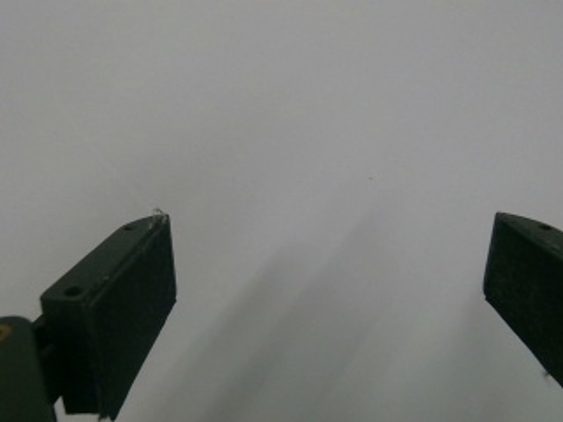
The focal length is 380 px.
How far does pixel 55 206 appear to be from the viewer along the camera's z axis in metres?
0.163

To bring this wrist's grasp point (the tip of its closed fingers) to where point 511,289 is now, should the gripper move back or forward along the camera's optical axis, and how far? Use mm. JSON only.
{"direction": "back", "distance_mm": 25}

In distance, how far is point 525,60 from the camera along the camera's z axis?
0.187m

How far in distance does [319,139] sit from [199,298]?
0.085 meters

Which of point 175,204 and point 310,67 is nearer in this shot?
point 175,204

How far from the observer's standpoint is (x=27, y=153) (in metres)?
0.178

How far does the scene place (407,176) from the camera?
0.525ft

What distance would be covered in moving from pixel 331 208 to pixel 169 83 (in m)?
0.107

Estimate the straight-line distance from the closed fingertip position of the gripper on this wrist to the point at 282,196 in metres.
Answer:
0.049

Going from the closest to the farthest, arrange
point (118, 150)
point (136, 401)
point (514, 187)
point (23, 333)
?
point (23, 333) → point (136, 401) → point (514, 187) → point (118, 150)

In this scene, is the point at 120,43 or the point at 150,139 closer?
the point at 150,139

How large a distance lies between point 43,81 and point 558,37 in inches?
10.57

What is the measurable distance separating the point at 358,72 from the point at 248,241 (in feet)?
0.341

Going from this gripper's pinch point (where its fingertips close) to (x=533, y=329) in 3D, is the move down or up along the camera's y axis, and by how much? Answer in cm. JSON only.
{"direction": "down", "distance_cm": 1.9}

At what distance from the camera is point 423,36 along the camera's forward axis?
7.88 inches

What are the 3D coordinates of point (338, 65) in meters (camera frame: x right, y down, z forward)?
(0.029, -0.074, 0.193)

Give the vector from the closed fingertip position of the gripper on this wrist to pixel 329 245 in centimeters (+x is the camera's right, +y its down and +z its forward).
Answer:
(0.7, 0.6, 3.4)

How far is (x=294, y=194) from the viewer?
0.522 feet

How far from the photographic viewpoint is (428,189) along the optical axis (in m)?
0.157

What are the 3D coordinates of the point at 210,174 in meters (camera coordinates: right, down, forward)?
(-0.031, -0.016, 0.166)

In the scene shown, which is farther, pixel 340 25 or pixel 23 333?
pixel 340 25

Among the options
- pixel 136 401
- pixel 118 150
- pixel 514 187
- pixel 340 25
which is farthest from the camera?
pixel 340 25

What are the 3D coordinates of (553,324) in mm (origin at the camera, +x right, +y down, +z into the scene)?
(55, 23, 76)

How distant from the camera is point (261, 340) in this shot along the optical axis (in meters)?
0.132

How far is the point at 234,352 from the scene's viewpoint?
13.1 cm

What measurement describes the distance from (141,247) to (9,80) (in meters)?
0.183

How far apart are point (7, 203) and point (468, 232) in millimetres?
192
